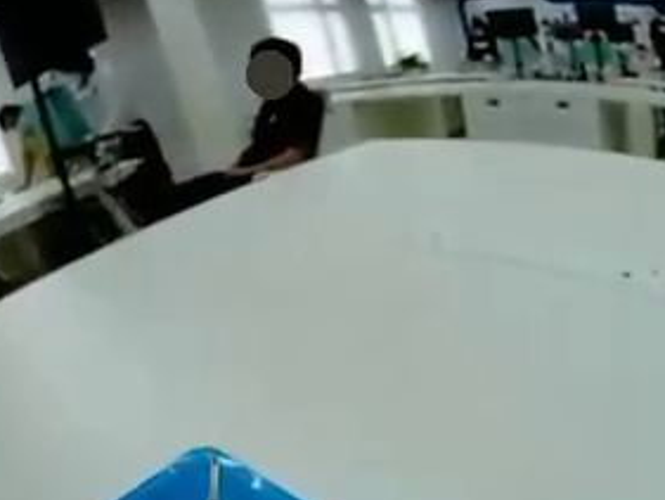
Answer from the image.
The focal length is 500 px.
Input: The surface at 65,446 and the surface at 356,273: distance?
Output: Approx. 0.286 m
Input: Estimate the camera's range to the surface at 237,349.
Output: Approx. 0.354 m
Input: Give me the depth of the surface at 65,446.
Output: Approx. 0.264 m
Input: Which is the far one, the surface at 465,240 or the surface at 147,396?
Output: The surface at 465,240
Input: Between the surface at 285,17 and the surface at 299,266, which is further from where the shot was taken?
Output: The surface at 285,17
